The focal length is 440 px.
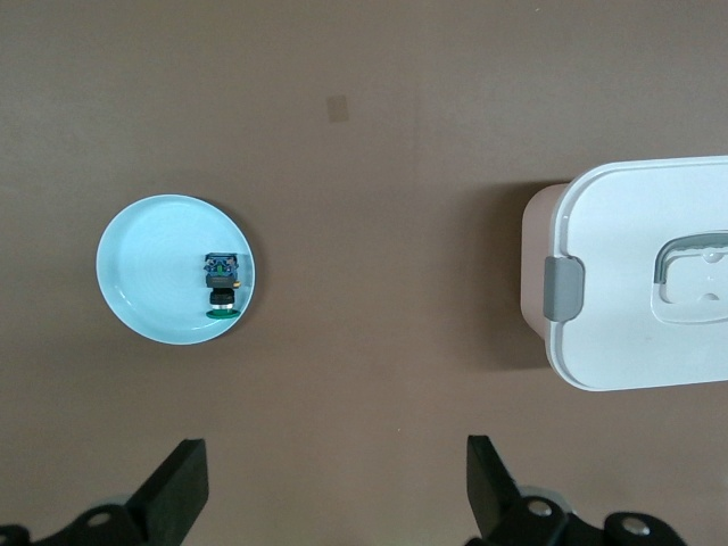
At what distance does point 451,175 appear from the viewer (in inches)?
21.67

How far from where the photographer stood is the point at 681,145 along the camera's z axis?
0.568 m

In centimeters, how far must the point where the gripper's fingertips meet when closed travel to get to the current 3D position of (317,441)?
48.1

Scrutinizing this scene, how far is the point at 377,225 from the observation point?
1.823 ft

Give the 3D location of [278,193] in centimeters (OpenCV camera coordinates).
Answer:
(-10.9, -10.2, 53.7)

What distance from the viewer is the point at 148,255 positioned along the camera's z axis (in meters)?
0.537

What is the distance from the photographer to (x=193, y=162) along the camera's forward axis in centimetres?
52.0

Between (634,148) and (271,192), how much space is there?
46.6 cm

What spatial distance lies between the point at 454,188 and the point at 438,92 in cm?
11.5

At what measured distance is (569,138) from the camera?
55.3cm

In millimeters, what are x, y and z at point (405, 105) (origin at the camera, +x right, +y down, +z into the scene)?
(45, -207, 527)

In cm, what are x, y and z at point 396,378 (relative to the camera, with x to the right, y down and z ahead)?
(3.9, 13.7, 60.2)

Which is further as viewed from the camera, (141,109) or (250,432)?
(250,432)

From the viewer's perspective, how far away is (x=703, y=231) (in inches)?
17.10

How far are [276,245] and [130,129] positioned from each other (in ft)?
0.699

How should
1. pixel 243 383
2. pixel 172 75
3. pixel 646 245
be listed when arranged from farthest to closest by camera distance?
pixel 243 383
pixel 172 75
pixel 646 245

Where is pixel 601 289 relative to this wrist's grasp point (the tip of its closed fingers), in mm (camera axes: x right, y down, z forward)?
(244, -51, 275)

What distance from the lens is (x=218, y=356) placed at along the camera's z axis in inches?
22.58

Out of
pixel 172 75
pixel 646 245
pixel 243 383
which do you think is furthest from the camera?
pixel 243 383

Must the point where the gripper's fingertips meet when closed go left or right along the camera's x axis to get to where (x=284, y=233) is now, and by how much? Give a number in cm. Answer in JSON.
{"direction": "left", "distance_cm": 9.2}

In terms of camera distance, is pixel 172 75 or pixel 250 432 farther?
pixel 250 432

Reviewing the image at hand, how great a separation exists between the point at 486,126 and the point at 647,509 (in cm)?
64.1

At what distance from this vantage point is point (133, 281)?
0.541m

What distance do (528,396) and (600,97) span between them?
40.7 centimetres

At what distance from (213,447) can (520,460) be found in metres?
0.441

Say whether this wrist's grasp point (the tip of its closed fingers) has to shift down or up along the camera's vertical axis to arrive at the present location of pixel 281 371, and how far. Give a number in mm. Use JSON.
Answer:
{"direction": "down", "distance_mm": 62}

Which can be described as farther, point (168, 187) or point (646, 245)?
point (168, 187)
